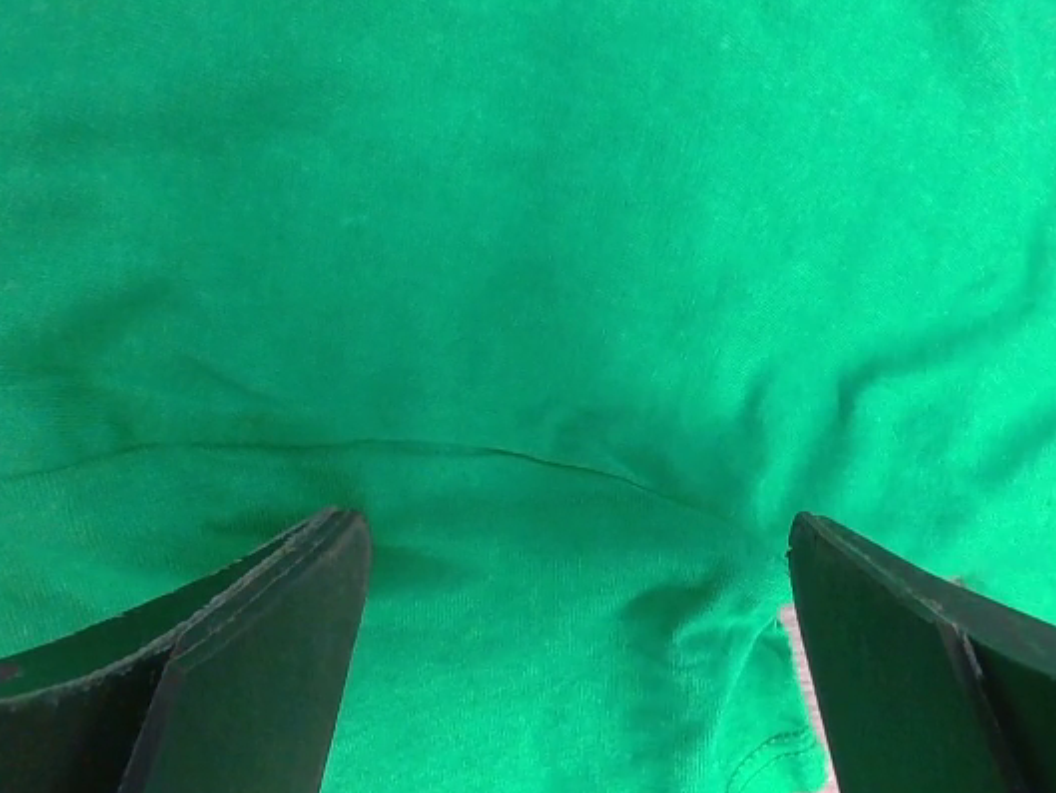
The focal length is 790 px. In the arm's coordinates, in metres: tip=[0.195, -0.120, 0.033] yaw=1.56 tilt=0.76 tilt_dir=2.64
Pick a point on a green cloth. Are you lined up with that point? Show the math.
Green cloth: pixel (581, 266)
Spot straight below the gripper: (530, 495)
Error right in the image ≈ 0.012 m
Error up in the image ≈ 0.049 m
Image right, in the arm's axes = (cos(yaw), sin(yaw)) = (cos(1.56), sin(1.56)) = (0.011, 1.000)
Image up, in the arm's axes = (-sin(yaw), cos(yaw)) = (-1.000, 0.011)
Move = error right × image right + error up × image up = 0.012 × (0.011, 1.000) + 0.049 × (-1.000, 0.011) = (-0.049, 0.013) m
New position = tip + move = (0.195, -0.120) + (-0.049, 0.013) = (0.146, -0.107) m
Distance to move = √((-0.049)² + 0.013²) = 0.051 m
Lined up (within 0.02 m)? 0.051 ≥ 0.02, so no
